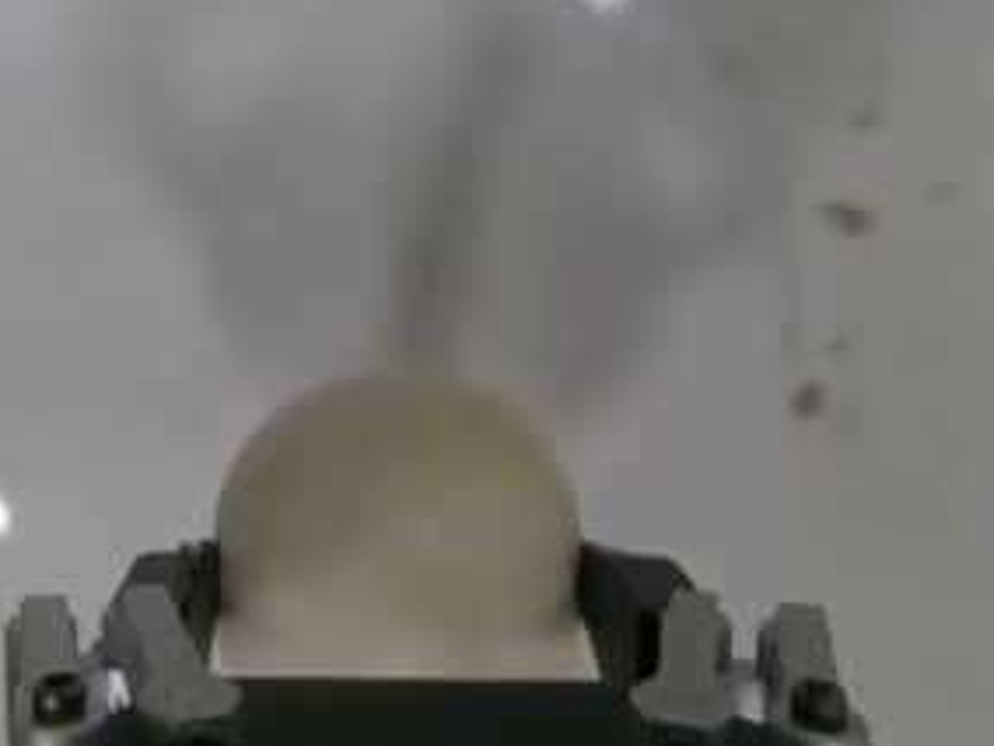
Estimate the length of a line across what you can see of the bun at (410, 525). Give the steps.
Actual size ≈ 7.4 cm
Edge pixels: (215, 525), (579, 525)
Apparent size = 579 − 215 = 364 px
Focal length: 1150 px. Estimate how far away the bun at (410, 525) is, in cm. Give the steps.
Depth = focal length × actual size ÷ apparent size = 1150 × 7.4 ÷ 364 = 23.4 cm
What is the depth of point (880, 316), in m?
0.349
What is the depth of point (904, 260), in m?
0.349
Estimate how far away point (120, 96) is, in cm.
31.7
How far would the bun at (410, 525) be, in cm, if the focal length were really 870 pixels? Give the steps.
Depth = focal length × actual size ÷ apparent size = 870 × 7.4 ÷ 364 = 17.7 cm
